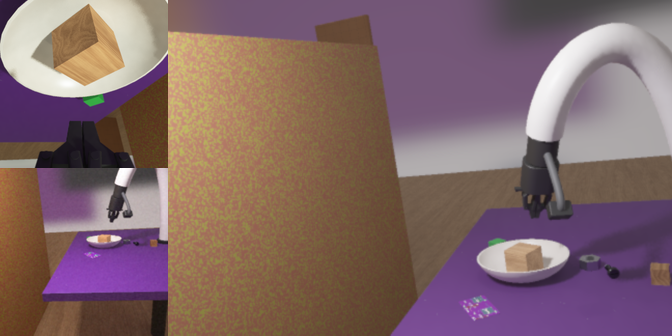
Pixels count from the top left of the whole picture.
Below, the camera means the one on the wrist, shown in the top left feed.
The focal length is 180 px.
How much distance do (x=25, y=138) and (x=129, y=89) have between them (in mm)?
405

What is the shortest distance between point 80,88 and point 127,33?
0.364 ft

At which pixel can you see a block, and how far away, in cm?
(93, 99), 34.6 cm

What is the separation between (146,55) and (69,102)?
213mm

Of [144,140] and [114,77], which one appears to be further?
[144,140]

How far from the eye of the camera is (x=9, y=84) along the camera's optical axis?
1.035 feet

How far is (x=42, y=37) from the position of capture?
0.745ft

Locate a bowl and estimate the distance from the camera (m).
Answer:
(118,6), 0.205 m

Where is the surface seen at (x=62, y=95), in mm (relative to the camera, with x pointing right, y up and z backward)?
(-34, -18, -286)

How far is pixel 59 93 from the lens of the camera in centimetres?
28.4

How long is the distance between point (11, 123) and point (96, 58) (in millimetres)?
377

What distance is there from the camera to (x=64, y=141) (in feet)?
2.299

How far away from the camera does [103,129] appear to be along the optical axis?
2311mm

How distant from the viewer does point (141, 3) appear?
191mm

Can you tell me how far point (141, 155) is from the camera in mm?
798

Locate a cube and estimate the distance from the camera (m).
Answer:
[85, 47], 0.175 m

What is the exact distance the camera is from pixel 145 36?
23.5 centimetres

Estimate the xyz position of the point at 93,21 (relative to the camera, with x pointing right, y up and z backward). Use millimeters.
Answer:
(10, 62, -182)
